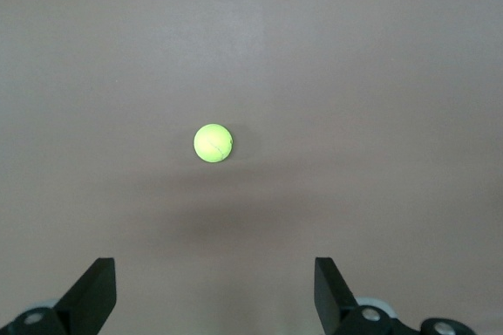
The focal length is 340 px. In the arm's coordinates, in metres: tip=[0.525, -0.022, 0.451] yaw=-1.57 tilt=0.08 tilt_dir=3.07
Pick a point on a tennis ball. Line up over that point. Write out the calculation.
Tennis ball: at (212, 140)
Where the gripper would land: (232, 127)
Gap right in the image ≈ -0.033 m
Gap up in the image ≈ -0.012 m
Image right, in the arm's axes = (cos(yaw), sin(yaw)) = (cos(-1.57), sin(-1.57)) = (0.001, -1.000)
Image up, in the arm's axes = (-sin(yaw), cos(yaw)) = (1.000, 0.001)
Move = gap right · image right + gap up · image up = -0.033 · (0.001, -1.000) + (-0.012) · (1.000, 0.001) = (-0.012, 0.033) m
Goal = tip + move = (0.525, -0.022) + (-0.012, 0.033) = (0.513, 0.011) m
Distance to move = √((-0.012)² + 0.033²) = 0.035 m
Already lined up (within 0.02 m)? 0.035 ≥ 0.02, so no
